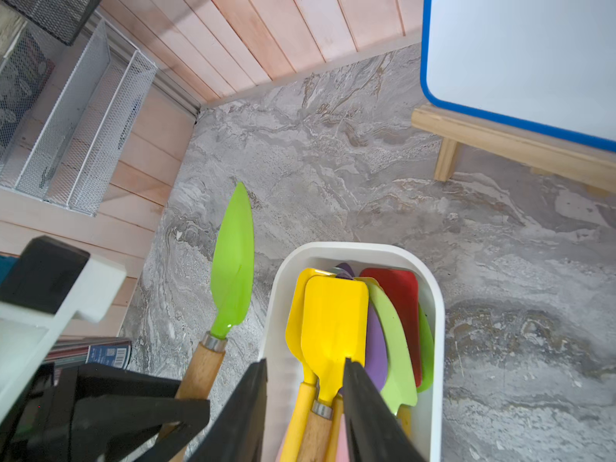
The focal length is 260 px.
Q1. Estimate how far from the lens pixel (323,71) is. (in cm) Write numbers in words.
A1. Forty-four centimetres

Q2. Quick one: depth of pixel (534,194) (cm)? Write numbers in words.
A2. Twenty-three centimetres

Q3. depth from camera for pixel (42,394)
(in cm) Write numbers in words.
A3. Thirteen centimetres

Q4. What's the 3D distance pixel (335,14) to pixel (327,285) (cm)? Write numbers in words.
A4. Thirty-nine centimetres

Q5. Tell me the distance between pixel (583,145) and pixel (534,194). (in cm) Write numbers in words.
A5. Eight centimetres

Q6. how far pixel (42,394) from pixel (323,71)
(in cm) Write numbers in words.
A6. Forty-eight centimetres

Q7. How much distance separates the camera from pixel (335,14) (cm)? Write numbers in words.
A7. Forty centimetres

